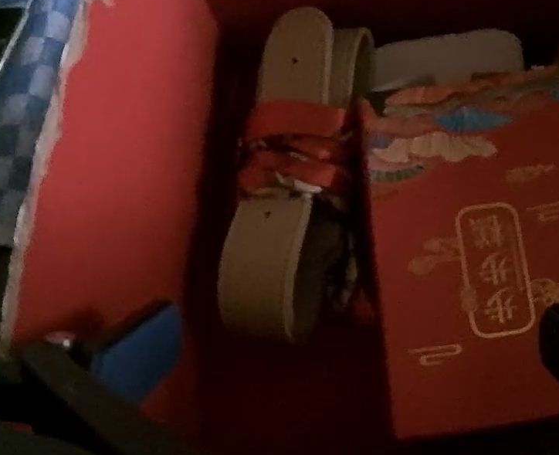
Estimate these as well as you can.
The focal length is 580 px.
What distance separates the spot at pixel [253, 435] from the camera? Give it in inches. About 9.0 in
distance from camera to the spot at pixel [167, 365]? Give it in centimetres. About 14.2 cm
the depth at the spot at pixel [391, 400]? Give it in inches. About 7.2 in
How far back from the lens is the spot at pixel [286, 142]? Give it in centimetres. About 22.3 cm
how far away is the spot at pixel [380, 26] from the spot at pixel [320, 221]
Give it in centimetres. About 9.2 cm
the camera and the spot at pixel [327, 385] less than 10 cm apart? No
